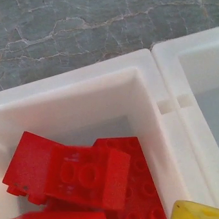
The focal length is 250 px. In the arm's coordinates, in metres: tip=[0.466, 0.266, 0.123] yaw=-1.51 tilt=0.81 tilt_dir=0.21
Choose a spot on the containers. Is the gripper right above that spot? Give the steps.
Containers: pixel (51, 94)
Going straight down, the gripper lands at: (85, 211)
Gap right in the picture ≈ -0.016 m
Gap up in the picture ≈ 0.060 m
Picture right, in the arm's axes = (cos(yaw), sin(yaw)) = (cos(-1.51), sin(-1.51)) = (0.061, -0.998)
Picture up, in the arm's axes = (-sin(yaw), cos(yaw)) = (0.998, 0.061)
Move = gap right * picture right + gap up * picture up = -0.016 * (0.061, -0.998) + 0.060 * (0.998, 0.061) = (0.059, 0.020) m
Goal = tip + move = (0.466, 0.266) + (0.059, 0.020) = (0.525, 0.286) m
Length of the move = sqrt(0.059^2 + 0.020^2) = 0.062 m
Lined up (within 0.02 m)? 0.062 >= 0.02, so no
